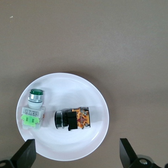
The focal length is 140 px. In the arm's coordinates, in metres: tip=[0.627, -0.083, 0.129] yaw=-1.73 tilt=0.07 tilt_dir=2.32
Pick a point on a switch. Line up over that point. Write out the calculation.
Switch: at (74, 120)
Where the gripper would land: (83, 109)
Error right in the picture ≈ -0.016 m
Error up in the picture ≈ -0.018 m
Picture right, in the arm's axes = (cos(yaw), sin(yaw)) = (cos(-1.73), sin(-1.73)) = (-0.159, -0.987)
Picture up, in the arm's axes = (-sin(yaw), cos(yaw)) = (0.987, -0.159)
Move = error right · picture right + error up · picture up = -0.016 · (-0.159, -0.987) + (-0.018) · (0.987, -0.159) = (-0.015, 0.019) m
Target = tip + move = (0.627, -0.083) + (-0.015, 0.019) = (0.612, -0.064) m
Length of the move = √((-0.015)² + 0.019²) = 0.024 m
Lined up already (within 0.02 m)? 0.024 ≥ 0.02, so no
